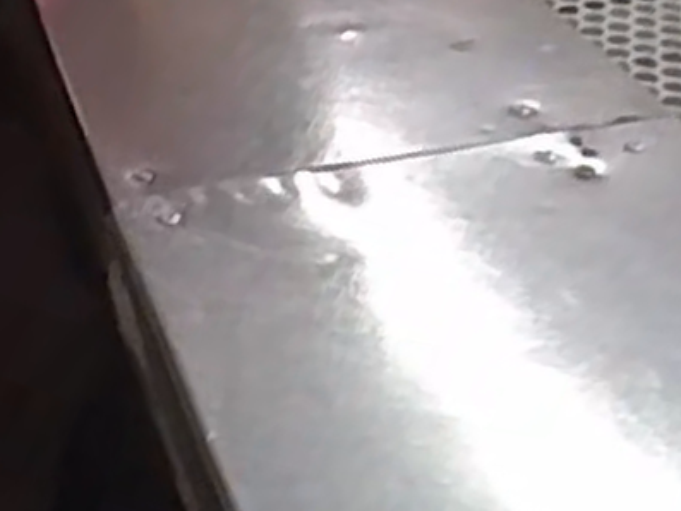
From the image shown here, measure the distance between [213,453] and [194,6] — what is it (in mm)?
362

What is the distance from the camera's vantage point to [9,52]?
83.8 cm

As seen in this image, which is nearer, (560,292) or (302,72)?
(560,292)

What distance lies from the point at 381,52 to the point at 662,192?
156mm

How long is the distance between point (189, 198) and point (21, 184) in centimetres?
46.8

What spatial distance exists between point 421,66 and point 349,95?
0.049m

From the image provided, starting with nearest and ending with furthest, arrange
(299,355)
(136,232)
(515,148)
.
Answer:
(299,355) < (136,232) < (515,148)

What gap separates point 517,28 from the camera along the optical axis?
626 mm

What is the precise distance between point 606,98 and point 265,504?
0.275 m

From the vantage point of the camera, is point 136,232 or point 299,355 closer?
point 299,355

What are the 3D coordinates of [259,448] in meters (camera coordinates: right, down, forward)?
(-0.023, 0.055, 0.388)

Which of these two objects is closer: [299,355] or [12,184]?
[299,355]

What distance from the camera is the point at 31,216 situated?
940mm

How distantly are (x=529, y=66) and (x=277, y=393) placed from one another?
9.71 inches

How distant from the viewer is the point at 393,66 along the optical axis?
0.596 metres

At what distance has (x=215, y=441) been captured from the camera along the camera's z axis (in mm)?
390

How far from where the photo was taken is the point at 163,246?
48.0cm

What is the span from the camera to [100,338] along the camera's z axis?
0.953 m

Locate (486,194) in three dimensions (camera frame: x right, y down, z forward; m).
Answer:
(0.055, -0.023, 0.510)

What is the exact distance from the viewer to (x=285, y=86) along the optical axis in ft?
1.885

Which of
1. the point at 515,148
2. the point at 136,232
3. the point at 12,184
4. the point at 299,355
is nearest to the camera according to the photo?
the point at 299,355

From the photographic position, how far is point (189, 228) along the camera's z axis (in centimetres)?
48.6

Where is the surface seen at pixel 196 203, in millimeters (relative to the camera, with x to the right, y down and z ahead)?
(-53, -19, 496)
